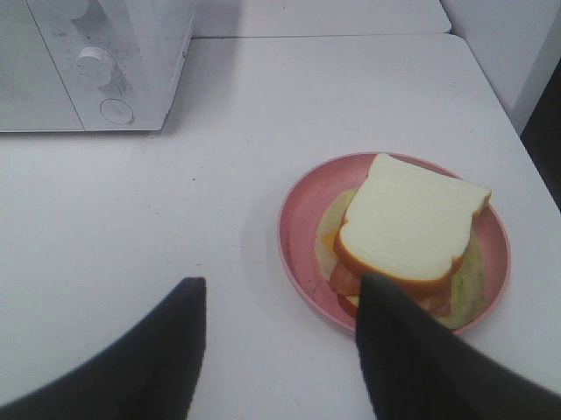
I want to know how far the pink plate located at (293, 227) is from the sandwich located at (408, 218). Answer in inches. 4.5 inches
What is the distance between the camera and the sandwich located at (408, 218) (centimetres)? 38.0 centimetres
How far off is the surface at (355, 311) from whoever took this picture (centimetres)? 36.8 centimetres
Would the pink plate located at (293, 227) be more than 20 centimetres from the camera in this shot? yes
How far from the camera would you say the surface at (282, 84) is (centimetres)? 61.1 centimetres
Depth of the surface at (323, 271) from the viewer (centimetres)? 39.7 centimetres
